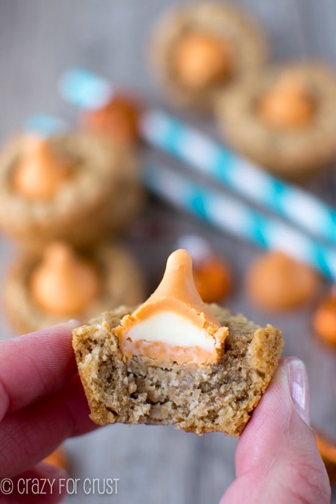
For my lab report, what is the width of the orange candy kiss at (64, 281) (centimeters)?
2.2
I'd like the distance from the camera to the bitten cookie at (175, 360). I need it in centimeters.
19.1
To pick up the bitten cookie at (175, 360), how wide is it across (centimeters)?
4.3
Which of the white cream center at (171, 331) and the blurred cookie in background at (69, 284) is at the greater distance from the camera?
blurred cookie in background
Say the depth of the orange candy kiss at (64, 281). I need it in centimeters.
28.0
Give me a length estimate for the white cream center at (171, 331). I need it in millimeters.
18
